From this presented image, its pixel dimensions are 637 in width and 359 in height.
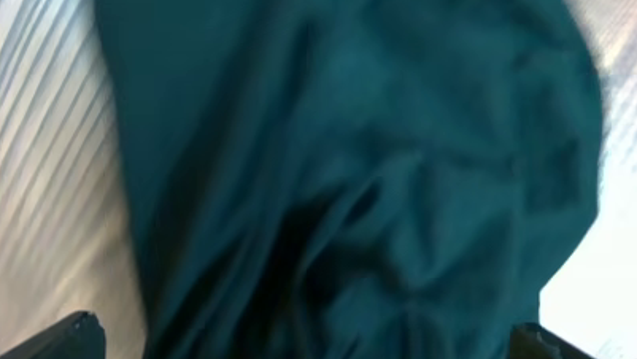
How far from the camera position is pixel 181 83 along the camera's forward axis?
0.799ft

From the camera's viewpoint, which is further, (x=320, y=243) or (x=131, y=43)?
(x=320, y=243)

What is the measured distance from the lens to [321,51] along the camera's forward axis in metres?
0.251

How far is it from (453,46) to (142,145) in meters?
0.162

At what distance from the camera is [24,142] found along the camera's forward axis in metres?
0.239

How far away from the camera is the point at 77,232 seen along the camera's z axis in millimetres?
253

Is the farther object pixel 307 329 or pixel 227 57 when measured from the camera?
pixel 307 329

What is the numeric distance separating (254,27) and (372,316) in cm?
16.0

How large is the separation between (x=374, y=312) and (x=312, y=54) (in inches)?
5.41

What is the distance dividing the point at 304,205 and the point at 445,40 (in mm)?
110

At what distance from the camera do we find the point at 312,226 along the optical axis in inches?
10.48

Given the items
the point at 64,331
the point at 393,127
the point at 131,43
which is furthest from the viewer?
the point at 393,127

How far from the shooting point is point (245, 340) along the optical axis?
0.274 meters

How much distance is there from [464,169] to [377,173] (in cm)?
4.8

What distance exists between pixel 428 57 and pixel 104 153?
167 mm

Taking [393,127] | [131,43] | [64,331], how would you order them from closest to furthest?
[64,331] < [131,43] < [393,127]

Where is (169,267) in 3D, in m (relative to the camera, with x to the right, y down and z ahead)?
(-0.075, 0.044, 0.258)

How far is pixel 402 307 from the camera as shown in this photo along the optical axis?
27.8cm

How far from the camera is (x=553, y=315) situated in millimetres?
309

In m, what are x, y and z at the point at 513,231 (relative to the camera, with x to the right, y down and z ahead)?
(0.103, 0.027, 0.276)

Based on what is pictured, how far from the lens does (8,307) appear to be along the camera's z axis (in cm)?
25.6

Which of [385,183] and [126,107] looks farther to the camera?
[385,183]

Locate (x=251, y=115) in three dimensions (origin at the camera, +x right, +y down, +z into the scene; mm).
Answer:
(-33, -32, 251)
